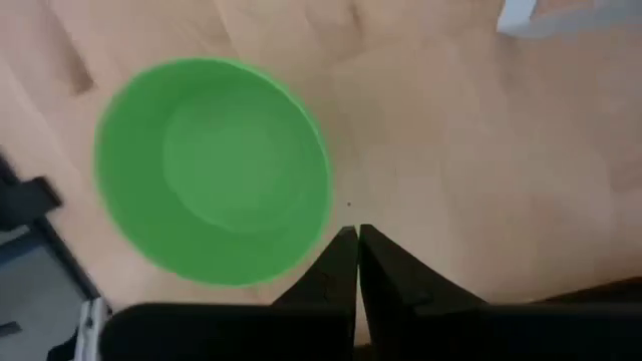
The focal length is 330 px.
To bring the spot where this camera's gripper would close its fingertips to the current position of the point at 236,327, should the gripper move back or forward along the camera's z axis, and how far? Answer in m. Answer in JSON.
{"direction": "back", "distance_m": 0.074}

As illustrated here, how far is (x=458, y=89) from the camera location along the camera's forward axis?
0.194m

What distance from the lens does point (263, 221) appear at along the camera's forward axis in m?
0.236

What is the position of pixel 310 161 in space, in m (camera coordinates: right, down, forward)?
(-0.008, -0.013, 0.218)

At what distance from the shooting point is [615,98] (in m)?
0.185

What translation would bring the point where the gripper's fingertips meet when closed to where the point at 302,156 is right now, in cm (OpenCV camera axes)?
(-2.4, -3.5, 10.9)

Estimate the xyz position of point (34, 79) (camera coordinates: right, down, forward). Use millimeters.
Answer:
(-202, -72, 227)

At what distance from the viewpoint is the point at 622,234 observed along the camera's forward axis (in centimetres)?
20.6

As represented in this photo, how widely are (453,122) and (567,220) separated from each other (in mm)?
99

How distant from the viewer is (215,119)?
0.219m

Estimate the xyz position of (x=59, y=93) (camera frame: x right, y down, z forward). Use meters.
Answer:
(-0.186, -0.062, 0.228)

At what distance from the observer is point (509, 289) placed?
0.227 meters

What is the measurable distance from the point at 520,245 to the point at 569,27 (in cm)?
13.4

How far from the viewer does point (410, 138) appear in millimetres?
206

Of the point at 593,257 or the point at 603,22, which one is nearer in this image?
the point at 603,22

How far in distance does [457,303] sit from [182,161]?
0.216 m

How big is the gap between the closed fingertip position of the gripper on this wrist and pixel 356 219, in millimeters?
118

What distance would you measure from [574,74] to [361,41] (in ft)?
0.404

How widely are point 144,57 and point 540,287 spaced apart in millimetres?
310

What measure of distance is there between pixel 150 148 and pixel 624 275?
0.329 m

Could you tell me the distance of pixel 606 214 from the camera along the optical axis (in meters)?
0.203

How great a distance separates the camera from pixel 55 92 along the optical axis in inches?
8.97

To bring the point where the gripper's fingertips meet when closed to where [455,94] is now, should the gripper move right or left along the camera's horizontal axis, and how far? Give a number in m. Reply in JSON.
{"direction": "right", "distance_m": 0.070}

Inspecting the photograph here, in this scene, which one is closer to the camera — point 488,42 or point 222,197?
point 488,42

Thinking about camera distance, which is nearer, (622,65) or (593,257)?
(622,65)
